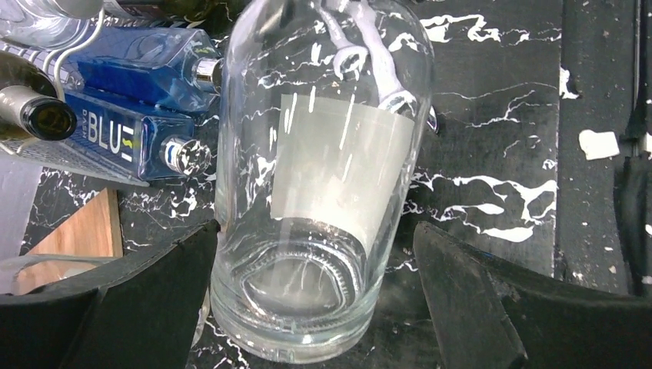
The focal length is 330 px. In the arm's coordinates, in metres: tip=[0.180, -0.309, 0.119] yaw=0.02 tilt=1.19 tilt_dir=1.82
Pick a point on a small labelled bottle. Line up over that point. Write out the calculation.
Small labelled bottle: pixel (41, 23)
Where the gripper would land: (387, 245)
Offset right in the picture ~ -0.339 m
Offset up in the picture ~ 0.243 m
Picture right, in the arm's axes = (cos(yaw), sin(yaw)) = (cos(0.02), sin(0.02)) = (1.000, 0.020)
Picture up, in the arm's axes = (-sin(yaw), cos(yaw)) = (-0.020, 1.000)
Move = offset right * picture right + offset up * picture up = -0.339 * (1.000, 0.020) + 0.243 * (-0.020, 1.000) = (-0.344, 0.236) m
Target = tip + move = (0.180, -0.309) + (-0.344, 0.236) = (-0.164, -0.073) m
Distance to move = sqrt((-0.344)**2 + 0.236**2) = 0.417 m
Lined up before moving (within 0.02 m)? 0.417 >= 0.02, so no
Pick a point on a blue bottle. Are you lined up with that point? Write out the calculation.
Blue bottle: pixel (134, 136)
Where the gripper would land: (387, 245)
Offset right in the picture ~ -0.201 m
Offset up in the picture ~ 0.097 m
Picture right, in the arm's axes = (cos(yaw), sin(yaw)) = (cos(0.02), sin(0.02)) = (1.000, 0.020)
Picture up, in the arm's axes = (-sin(yaw), cos(yaw)) = (-0.020, 1.000)
Move = offset right * picture right + offset up * picture up = -0.201 * (1.000, 0.020) + 0.097 * (-0.020, 1.000) = (-0.203, 0.093) m
Target = tip + move = (0.180, -0.309) + (-0.203, 0.093) = (-0.023, -0.216) m
Distance to move = sqrt((-0.203)**2 + 0.093**2) = 0.223 m
Lined up (within 0.02 m)? 0.223 >= 0.02, so no
